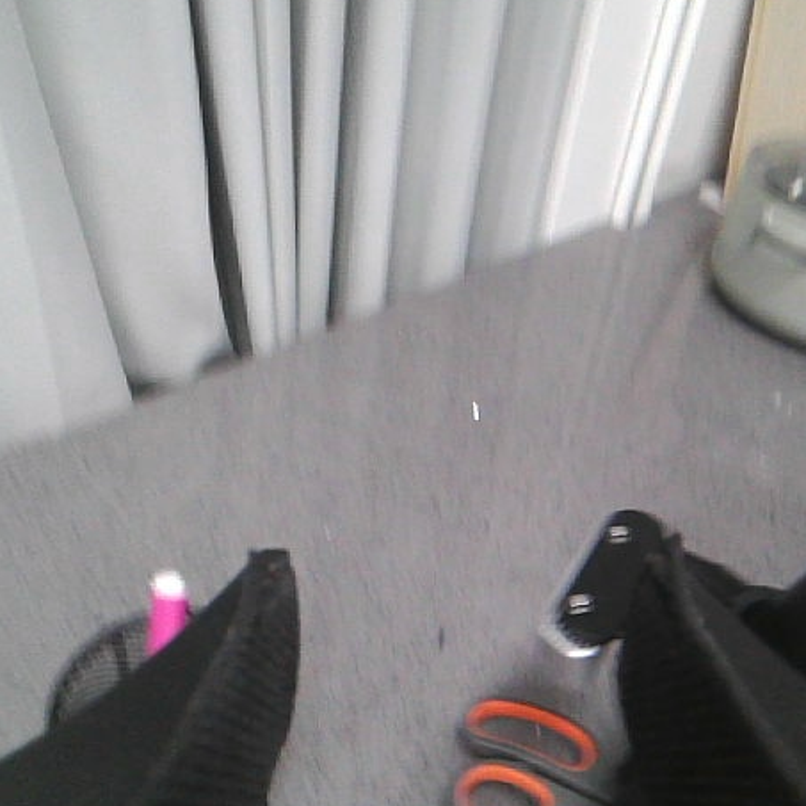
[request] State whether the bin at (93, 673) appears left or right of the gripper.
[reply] left
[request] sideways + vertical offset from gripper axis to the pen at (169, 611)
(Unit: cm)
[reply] left 12.0cm and down 14.9cm
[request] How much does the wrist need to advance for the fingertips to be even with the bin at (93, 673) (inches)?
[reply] 7.7in
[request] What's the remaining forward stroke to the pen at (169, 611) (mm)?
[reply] 208mm
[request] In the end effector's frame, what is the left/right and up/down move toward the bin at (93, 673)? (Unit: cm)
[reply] left 14.9cm and down 17.0cm
